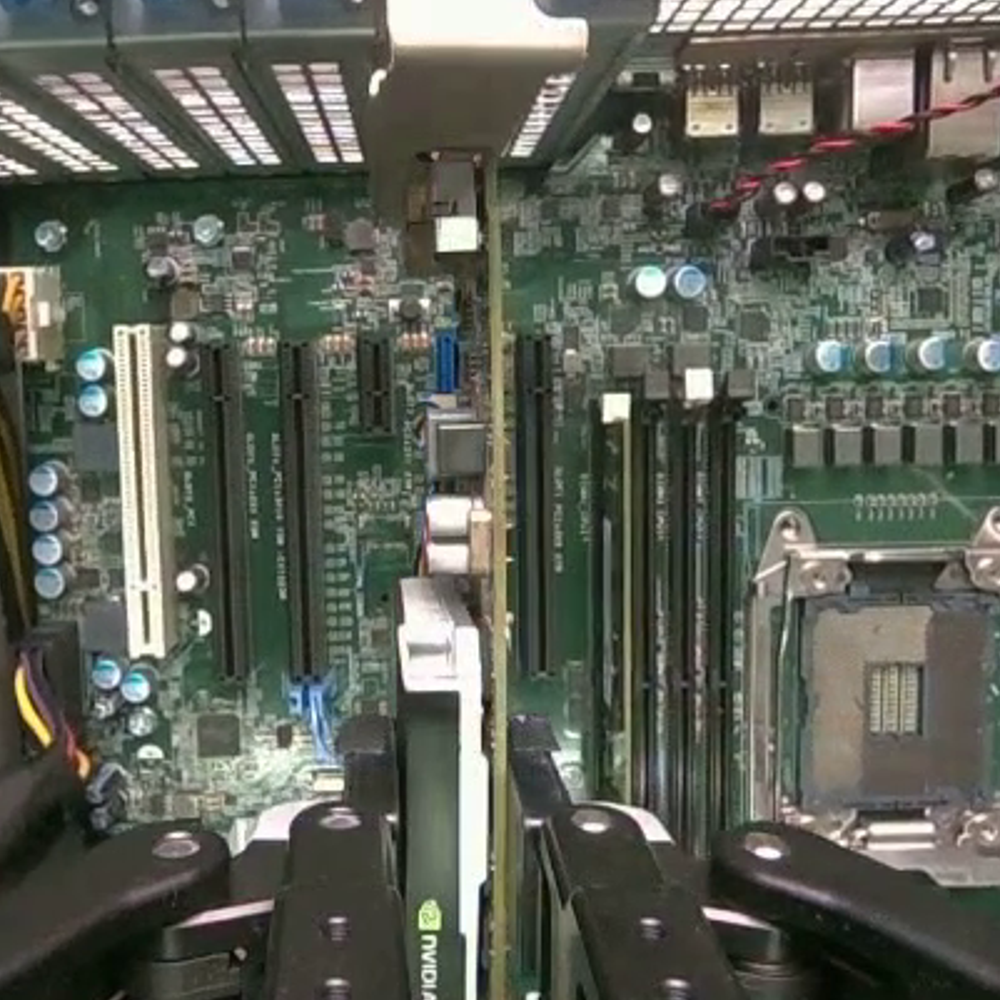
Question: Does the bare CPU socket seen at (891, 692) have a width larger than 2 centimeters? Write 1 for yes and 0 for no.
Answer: 1

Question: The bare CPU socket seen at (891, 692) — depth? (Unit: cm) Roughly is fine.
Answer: 26 centimeters

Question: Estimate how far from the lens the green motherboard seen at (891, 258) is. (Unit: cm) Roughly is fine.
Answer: 25 centimeters

